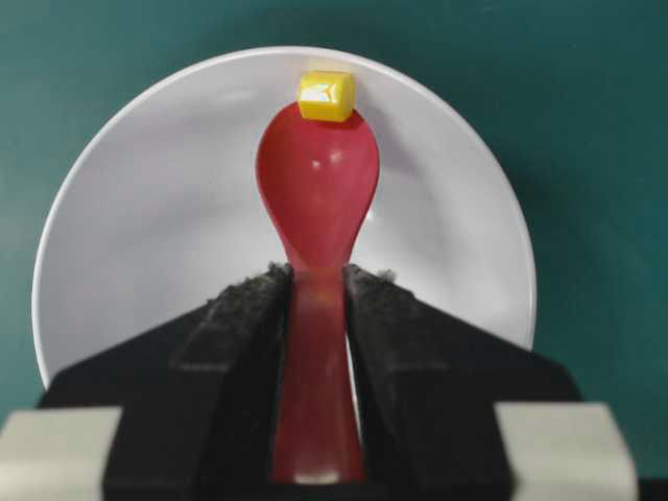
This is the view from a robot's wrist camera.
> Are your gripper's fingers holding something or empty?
Holding something.
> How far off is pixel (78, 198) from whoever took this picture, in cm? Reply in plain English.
Pixel (78, 198) lies at roughly 22.5cm from the camera.
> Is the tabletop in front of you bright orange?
No, it's dark green.
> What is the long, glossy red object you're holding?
A spoon.
